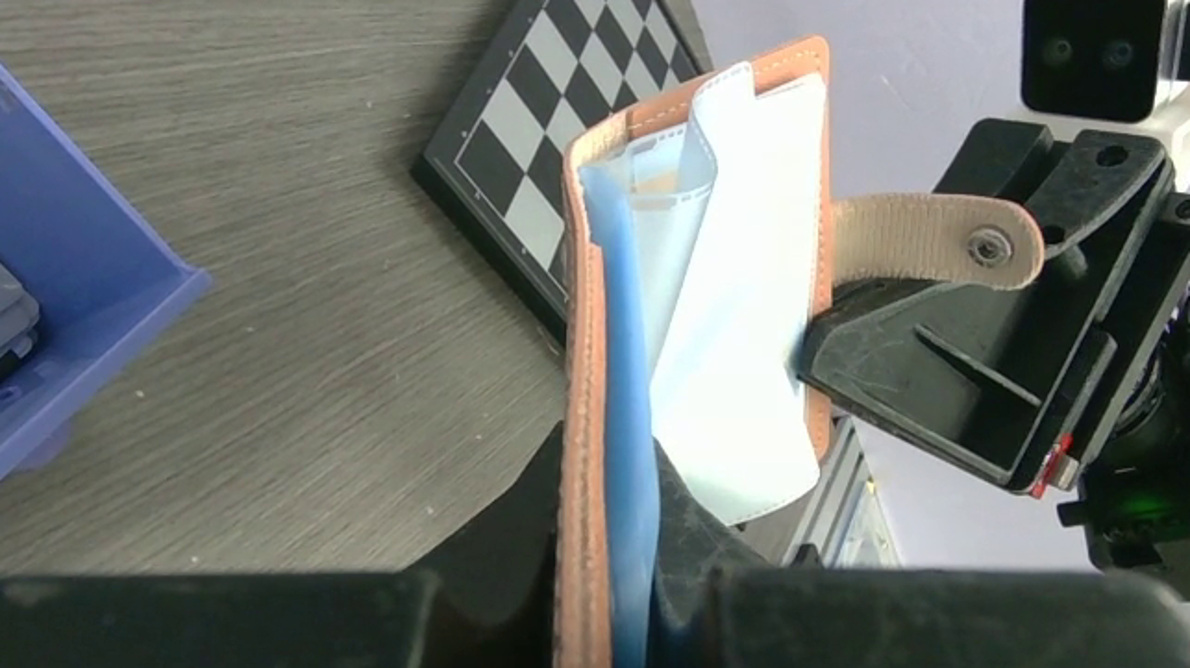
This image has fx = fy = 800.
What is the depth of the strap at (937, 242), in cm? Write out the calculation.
Actual size ≈ 1.9 cm
Opposite edges: (936, 280), (939, 195)
Size in pixels = √((939 − 936)² + (280 − 195)²) = 85 px
Depth = focal length × actual size / size in pixels = 800 × 1.9 / 85 = 17.9 cm
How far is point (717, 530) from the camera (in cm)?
9.4
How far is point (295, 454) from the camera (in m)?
0.279
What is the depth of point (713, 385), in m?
0.163
